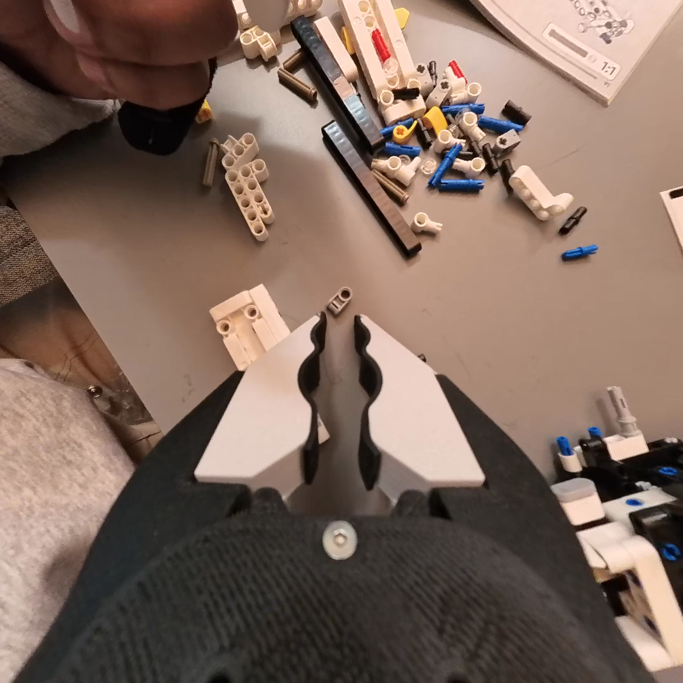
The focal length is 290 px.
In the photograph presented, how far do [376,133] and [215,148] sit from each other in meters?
0.088

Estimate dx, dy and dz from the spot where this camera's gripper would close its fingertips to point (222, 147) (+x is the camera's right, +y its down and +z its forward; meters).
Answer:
(-0.065, -0.091, 0.003)

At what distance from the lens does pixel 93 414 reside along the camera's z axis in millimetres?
179

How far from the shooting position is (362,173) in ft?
0.508

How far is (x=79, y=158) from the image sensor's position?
0.526ft

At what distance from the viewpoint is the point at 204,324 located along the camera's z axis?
15.5cm

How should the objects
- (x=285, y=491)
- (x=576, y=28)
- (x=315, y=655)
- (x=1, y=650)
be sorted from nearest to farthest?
(x=315, y=655) < (x=285, y=491) < (x=1, y=650) < (x=576, y=28)

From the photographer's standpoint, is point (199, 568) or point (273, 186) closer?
point (199, 568)

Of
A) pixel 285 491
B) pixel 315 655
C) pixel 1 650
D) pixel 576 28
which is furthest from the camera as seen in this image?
pixel 576 28

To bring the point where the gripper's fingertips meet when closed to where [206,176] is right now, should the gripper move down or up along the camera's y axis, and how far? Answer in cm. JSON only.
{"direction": "up", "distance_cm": 7.5}

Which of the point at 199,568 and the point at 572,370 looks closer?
the point at 199,568

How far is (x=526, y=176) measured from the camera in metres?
0.149

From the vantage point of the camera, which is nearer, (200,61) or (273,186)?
(200,61)

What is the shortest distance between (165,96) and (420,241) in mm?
129

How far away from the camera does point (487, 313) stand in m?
0.157

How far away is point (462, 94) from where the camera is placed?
15.8cm

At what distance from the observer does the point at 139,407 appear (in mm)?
239

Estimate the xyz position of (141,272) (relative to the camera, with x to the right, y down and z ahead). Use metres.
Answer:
(-0.110, -0.038, 0.157)

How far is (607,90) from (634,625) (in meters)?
0.256

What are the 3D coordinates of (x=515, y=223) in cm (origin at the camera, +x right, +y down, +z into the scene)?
(9.7, -6.6, 16.1)

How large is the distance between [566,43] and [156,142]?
0.765 feet

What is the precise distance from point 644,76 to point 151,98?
0.262 metres

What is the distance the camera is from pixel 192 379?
0.503 feet

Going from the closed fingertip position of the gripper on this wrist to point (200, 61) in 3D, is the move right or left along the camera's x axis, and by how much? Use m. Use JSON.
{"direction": "left", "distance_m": 0.057}

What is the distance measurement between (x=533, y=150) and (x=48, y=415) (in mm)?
316

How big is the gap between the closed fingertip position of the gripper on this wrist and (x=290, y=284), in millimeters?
33

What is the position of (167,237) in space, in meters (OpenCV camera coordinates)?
(-0.096, -0.057, 0.158)
